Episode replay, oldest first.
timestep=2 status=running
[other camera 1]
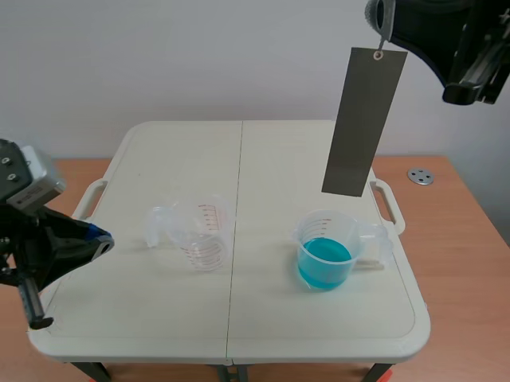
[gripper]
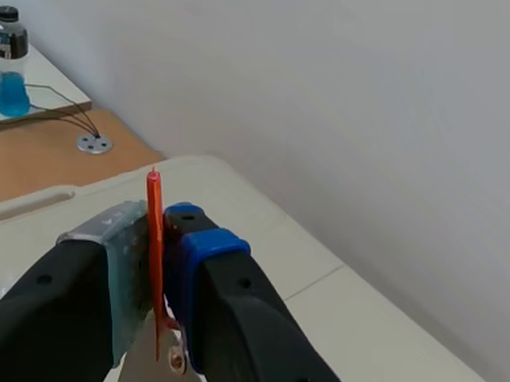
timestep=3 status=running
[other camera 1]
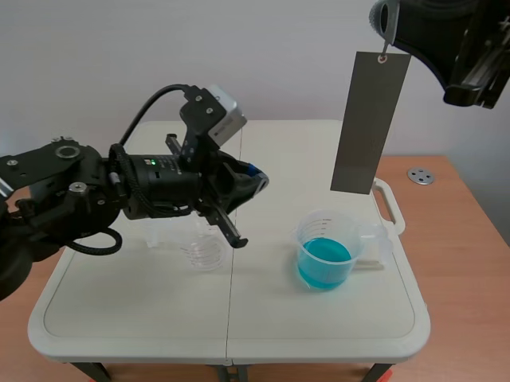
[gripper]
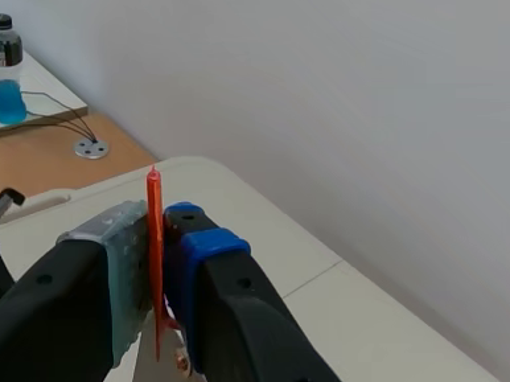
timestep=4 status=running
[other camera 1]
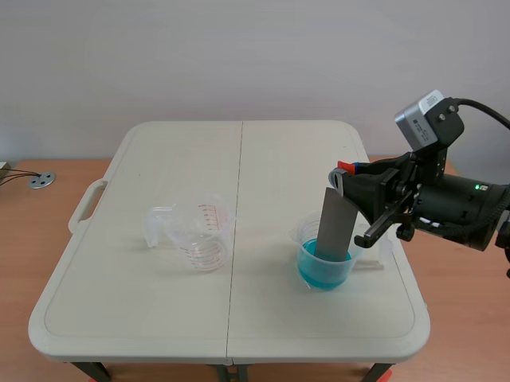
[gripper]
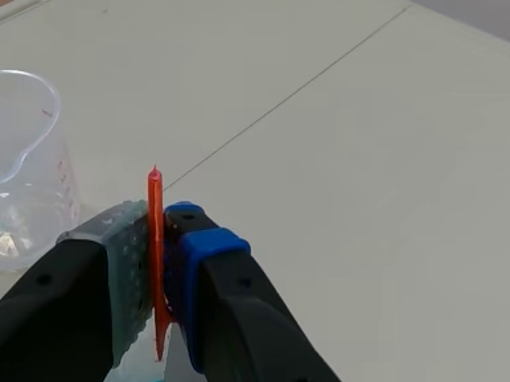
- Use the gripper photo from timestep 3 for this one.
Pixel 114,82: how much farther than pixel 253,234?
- Pixel 114,82 sits 0.478 m further back.
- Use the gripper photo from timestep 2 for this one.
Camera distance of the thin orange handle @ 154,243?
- Somewhere near 0.119 m.
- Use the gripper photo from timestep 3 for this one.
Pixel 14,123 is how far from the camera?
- I'd estimate 1.072 m.
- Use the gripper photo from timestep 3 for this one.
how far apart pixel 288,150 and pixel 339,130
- They're about 0.105 m apart.
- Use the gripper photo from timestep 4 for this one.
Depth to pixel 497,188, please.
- It's about 0.360 m away.
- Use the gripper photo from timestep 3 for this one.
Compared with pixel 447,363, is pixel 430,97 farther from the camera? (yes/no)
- Yes.
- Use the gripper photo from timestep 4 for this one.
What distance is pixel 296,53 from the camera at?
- It's 0.442 m away.
